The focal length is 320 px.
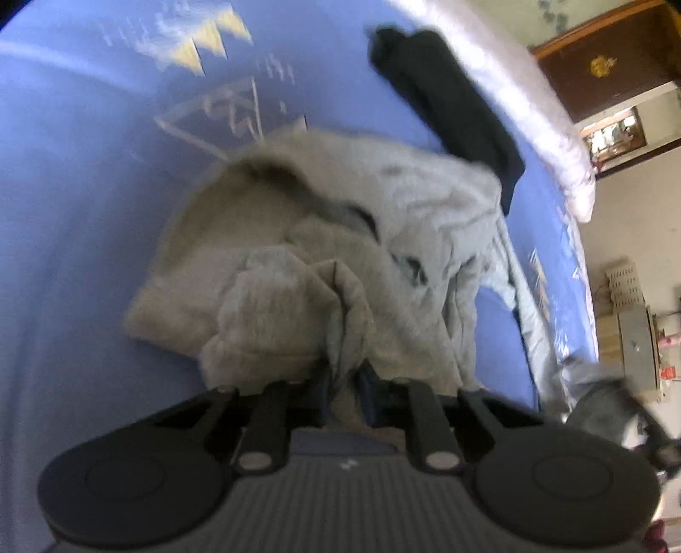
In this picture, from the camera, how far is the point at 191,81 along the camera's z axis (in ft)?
0.544

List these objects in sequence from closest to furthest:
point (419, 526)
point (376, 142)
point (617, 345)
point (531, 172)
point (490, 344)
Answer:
point (419, 526) < point (376, 142) < point (490, 344) < point (531, 172) < point (617, 345)

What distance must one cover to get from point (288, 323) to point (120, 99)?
0.176 m

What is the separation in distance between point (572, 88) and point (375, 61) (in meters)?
2.565

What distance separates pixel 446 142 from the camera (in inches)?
14.48

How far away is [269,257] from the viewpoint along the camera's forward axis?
13.3 centimetres

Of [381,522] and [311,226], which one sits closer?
[381,522]

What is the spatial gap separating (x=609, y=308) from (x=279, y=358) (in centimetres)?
193.2

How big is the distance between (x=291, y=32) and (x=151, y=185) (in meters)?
0.247

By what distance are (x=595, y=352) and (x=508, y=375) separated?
2.017 ft

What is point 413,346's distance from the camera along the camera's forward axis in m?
0.174

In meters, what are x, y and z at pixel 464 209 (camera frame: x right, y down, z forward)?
(0.104, -0.074, 0.266)

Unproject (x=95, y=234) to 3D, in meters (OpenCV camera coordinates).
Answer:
(-0.122, -0.028, 0.116)

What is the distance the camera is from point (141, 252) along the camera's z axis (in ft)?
0.426

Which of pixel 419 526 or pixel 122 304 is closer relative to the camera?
pixel 419 526

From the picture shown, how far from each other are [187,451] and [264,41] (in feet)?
1.039

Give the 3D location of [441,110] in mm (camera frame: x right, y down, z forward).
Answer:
(117, -230, 343)

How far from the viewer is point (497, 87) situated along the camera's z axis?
61.5 cm

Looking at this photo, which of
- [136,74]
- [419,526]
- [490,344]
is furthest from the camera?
[490,344]

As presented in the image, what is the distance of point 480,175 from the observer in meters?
0.311

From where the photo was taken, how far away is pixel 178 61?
0.531ft

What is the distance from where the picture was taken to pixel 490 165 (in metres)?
0.392

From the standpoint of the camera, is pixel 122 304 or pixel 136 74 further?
pixel 136 74
